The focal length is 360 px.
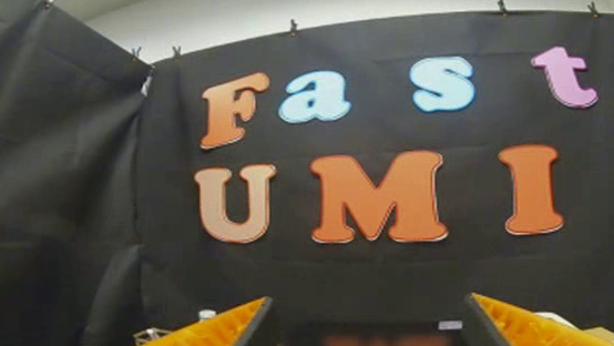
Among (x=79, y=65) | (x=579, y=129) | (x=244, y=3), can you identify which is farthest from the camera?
(x=244, y=3)

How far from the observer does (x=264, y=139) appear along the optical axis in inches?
44.24

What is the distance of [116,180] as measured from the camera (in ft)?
3.985

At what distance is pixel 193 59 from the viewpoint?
4.345 ft

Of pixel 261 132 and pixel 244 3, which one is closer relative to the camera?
pixel 261 132

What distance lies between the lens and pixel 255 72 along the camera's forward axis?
3.937 ft

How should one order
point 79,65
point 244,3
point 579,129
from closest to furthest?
1. point 579,129
2. point 79,65
3. point 244,3

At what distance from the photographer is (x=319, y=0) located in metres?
1.746

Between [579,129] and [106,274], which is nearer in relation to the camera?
[579,129]

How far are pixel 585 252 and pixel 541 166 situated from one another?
305 mm

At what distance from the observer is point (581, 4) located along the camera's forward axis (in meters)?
1.365

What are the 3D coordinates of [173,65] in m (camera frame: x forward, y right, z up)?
(1.343, -0.554, 0.486)

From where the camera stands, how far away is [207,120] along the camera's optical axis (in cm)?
122.9

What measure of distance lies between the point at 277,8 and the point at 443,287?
69.00 inches

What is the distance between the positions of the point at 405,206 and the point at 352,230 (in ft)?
0.524

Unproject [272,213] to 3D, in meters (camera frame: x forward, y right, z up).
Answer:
(1.064, -0.105, -0.136)

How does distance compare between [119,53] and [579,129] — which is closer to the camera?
[579,129]

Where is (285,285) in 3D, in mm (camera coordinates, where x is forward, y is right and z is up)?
(1010, -72, -372)

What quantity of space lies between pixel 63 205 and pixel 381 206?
1022 mm

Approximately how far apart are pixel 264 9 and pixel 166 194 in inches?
50.68

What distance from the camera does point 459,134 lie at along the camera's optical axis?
0.920 metres

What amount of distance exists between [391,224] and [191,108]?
0.848 meters

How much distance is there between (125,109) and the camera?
127.9 centimetres
